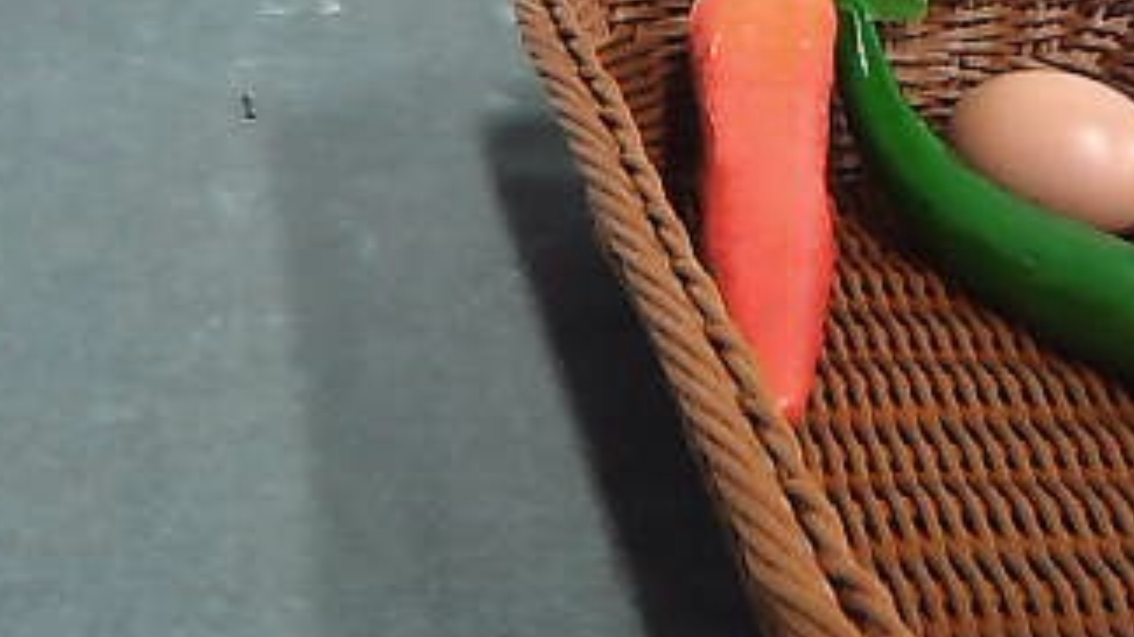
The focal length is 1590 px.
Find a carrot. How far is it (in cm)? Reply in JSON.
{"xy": [768, 5], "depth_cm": 38.5}
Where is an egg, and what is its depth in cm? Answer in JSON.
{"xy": [1055, 138], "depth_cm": 41.9}
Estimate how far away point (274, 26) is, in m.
0.537
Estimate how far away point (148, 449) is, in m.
0.340
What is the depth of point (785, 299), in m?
0.336
